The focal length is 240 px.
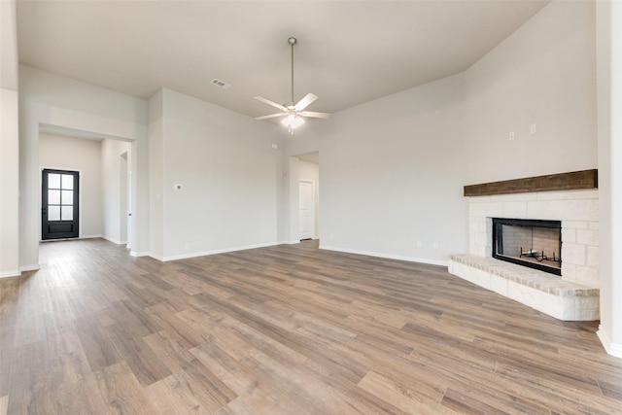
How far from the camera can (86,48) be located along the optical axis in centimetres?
366

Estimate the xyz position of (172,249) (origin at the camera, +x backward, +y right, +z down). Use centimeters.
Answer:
(-508, -289, 87)

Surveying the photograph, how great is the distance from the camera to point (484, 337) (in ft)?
6.81

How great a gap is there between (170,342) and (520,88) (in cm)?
494

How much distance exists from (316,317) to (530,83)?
3.91 m

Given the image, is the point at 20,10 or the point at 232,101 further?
the point at 232,101

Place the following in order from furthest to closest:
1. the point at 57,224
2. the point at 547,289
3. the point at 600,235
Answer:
the point at 57,224
the point at 547,289
the point at 600,235

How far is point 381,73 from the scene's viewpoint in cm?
432

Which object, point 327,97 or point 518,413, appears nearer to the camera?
point 518,413

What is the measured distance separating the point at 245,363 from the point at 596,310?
3.28 metres

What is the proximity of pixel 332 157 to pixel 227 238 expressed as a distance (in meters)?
3.32

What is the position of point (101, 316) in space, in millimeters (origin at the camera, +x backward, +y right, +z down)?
(-2502, -2154, 1120)

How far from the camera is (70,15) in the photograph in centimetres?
303

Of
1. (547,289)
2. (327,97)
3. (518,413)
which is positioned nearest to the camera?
(518,413)

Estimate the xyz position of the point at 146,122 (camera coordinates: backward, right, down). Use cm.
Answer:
(-555, -376, -193)

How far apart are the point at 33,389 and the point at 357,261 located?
4286mm

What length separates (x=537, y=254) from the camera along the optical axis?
10.6 feet

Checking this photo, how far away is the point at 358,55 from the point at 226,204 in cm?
428

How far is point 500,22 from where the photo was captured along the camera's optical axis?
3129 millimetres

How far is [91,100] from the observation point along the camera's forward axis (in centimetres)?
479

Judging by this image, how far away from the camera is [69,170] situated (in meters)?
8.41

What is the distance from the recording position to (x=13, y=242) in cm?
389

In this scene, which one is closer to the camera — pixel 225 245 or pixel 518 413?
pixel 518 413
